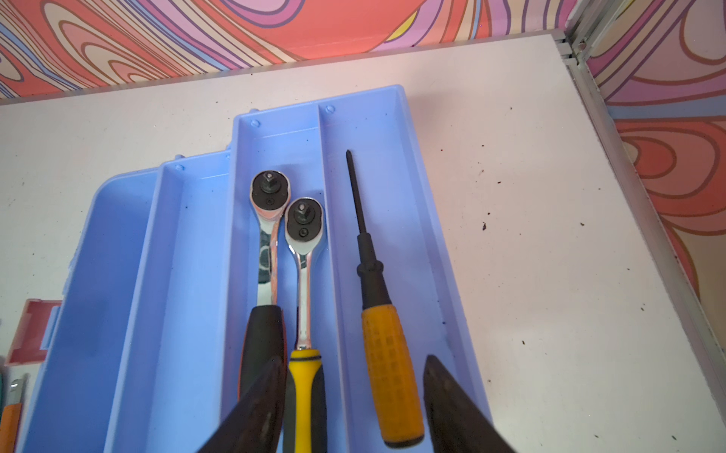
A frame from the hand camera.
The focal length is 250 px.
What's the planar correction from the current tool axis to the orange-handled screwdriver @ (388, 373)?
Answer: Right 0.019 meters and down 0.018 meters.
How much farther forward along the approach axis is the orange-handled screwdriver @ (388, 373) than the fingertips?
Answer: 0.011 meters.
